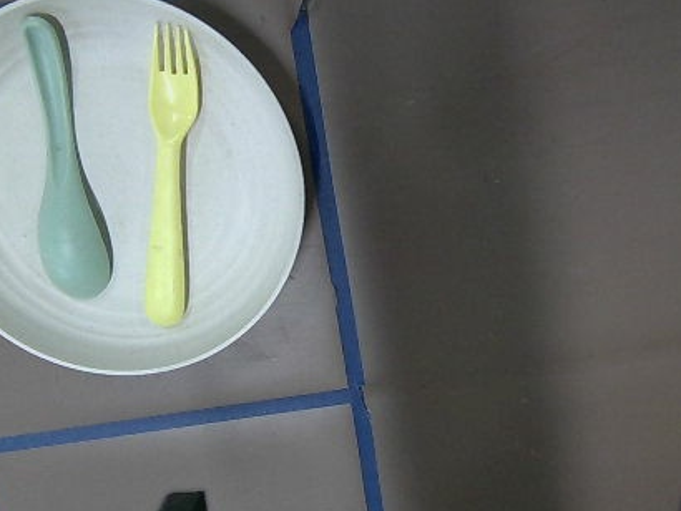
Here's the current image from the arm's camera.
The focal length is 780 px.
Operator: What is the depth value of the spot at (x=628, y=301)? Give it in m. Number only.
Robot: 0.446
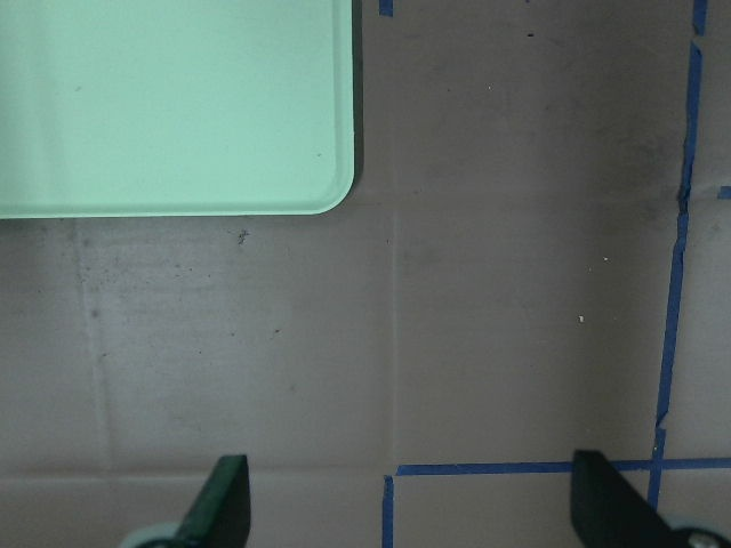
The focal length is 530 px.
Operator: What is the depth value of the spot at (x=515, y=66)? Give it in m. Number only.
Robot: 0.401
